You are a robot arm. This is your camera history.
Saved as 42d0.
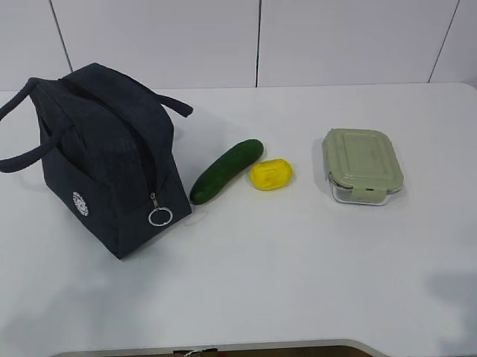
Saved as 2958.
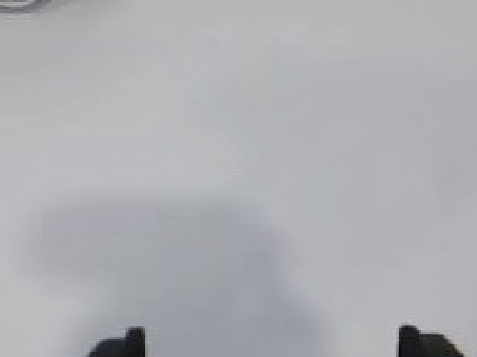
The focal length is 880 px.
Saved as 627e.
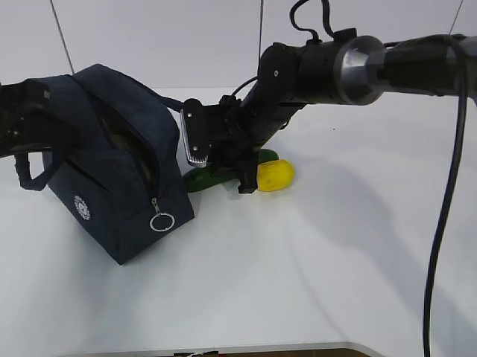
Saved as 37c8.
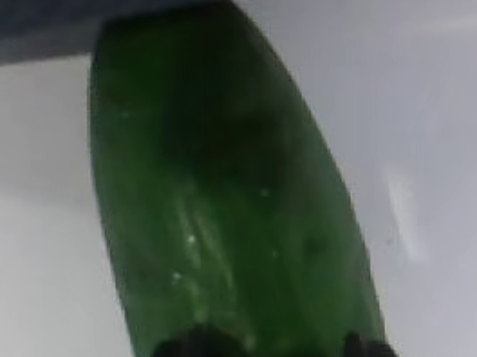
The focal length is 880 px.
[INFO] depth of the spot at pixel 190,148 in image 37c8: 115 mm
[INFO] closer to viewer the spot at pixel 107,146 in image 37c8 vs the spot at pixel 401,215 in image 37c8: The spot at pixel 107,146 in image 37c8
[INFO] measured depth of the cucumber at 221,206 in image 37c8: 112 mm
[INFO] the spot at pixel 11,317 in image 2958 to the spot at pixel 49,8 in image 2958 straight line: 175 mm
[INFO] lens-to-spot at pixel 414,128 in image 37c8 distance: 173 mm
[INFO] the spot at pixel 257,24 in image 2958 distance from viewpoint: 444 mm
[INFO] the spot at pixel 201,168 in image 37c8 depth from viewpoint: 114 mm
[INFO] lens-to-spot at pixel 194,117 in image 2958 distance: 403 mm
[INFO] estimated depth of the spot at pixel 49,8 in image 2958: 445 mm
